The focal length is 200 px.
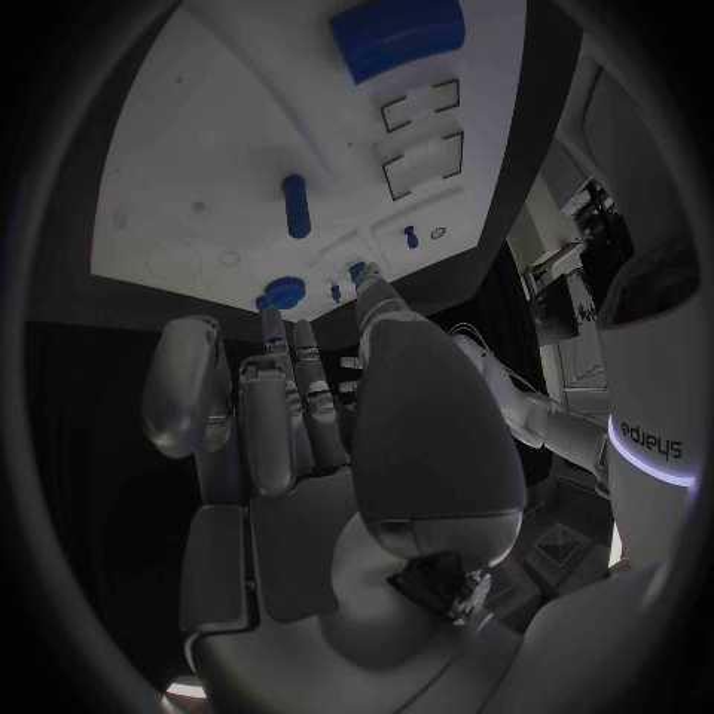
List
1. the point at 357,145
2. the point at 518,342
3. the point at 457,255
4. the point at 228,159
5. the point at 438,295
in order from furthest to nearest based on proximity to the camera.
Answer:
the point at 518,342 > the point at 438,295 > the point at 457,255 > the point at 357,145 > the point at 228,159

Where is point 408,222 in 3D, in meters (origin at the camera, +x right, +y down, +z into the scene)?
(0.064, -0.122, 0.204)

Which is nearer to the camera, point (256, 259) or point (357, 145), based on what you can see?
point (357, 145)

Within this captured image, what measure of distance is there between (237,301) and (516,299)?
5.157 ft

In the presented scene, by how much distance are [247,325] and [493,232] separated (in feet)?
1.504

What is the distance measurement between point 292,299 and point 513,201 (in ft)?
1.118

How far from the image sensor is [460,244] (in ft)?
0.923

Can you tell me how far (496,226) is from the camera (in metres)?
0.254

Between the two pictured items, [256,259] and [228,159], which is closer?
[228,159]

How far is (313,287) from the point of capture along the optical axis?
293mm

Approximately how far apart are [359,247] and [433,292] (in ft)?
1.039

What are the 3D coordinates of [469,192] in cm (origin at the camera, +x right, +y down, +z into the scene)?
(13.4, -15.0, 17.8)

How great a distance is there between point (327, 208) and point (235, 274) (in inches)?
4.70

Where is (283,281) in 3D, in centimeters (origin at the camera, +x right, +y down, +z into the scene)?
(-8.9, -7.7, 24.4)

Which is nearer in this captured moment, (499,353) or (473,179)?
(473,179)

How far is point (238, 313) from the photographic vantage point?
29.0cm

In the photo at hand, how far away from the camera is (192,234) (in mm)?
122

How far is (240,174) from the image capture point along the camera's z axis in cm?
9.9

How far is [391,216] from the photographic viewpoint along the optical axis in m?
0.196

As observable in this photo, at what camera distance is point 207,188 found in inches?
3.76

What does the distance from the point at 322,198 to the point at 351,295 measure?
0.696ft

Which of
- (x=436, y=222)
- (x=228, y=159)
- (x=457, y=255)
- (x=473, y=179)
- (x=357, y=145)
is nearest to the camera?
(x=228, y=159)

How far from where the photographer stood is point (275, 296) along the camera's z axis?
25.5cm
